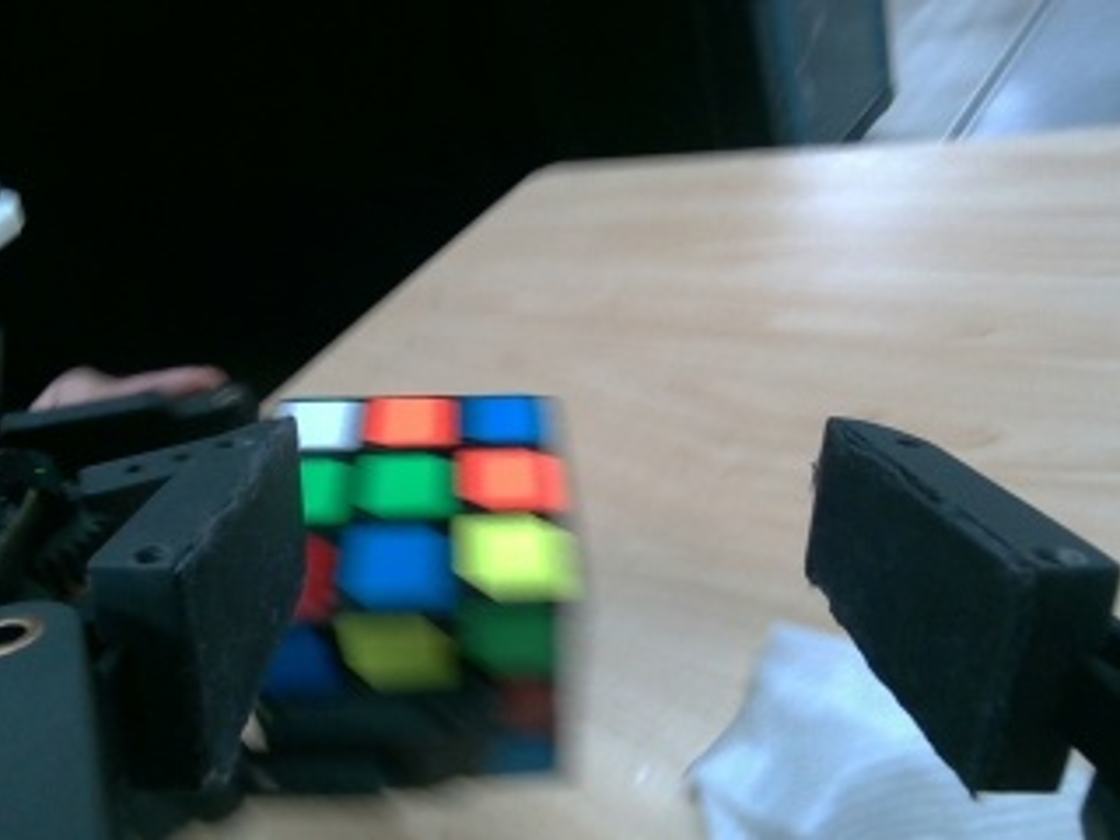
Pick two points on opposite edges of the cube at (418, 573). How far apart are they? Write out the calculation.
Actual span ≈ 7.5 cm
Edges: (418, 397), (418, 782)
Apparent span = 782 - 397 = 385 px
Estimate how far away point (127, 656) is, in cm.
6.5
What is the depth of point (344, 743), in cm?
12.9
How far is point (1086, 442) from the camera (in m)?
0.265
